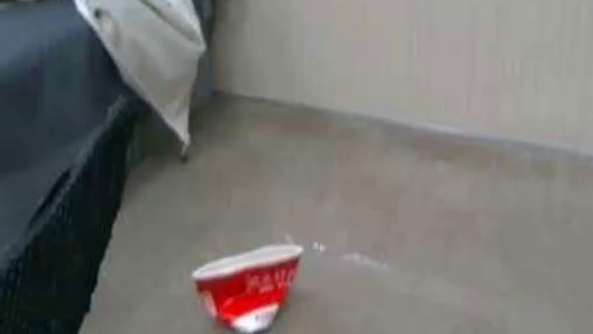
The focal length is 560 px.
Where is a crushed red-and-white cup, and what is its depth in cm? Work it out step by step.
Position in the image: (243, 288)
Edges: (205, 305), (292, 281)
Apparent size = √((292 - 205)² + (305 - 281)²) = 90 px
Actual size ≈ 13.2 cm
Depth = focal length × actual size / apparent size = 560 × 13.2 / 90 = 82.1 cm
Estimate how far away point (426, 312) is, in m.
0.854
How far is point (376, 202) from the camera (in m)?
1.086
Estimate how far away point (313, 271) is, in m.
0.932
